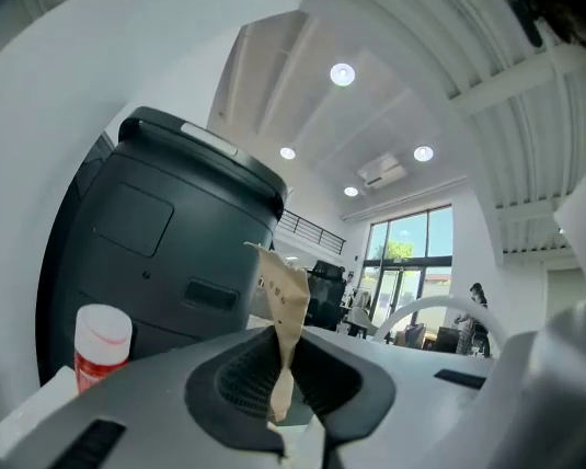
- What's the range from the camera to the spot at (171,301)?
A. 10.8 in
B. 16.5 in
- A
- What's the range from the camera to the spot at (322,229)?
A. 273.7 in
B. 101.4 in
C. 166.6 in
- A
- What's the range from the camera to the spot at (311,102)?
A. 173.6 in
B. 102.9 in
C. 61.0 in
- A
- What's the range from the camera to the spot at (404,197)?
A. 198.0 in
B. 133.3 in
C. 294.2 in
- A
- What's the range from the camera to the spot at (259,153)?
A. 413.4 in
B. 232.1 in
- B
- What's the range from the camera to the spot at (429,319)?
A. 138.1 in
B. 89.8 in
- A
